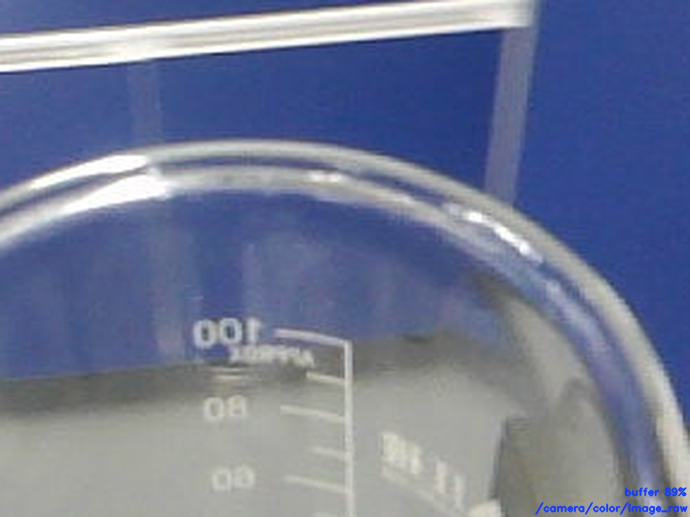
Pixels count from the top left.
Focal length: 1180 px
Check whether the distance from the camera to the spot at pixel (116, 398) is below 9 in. Yes
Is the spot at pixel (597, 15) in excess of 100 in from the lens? No
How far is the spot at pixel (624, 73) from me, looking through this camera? Approximately 46.5 in
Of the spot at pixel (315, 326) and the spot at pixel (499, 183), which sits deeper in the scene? The spot at pixel (499, 183)
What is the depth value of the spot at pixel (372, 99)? Approximately 48.5 in
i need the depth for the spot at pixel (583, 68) Approximately 47.3 in
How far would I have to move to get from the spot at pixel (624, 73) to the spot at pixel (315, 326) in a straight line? Approximately 43.7 in
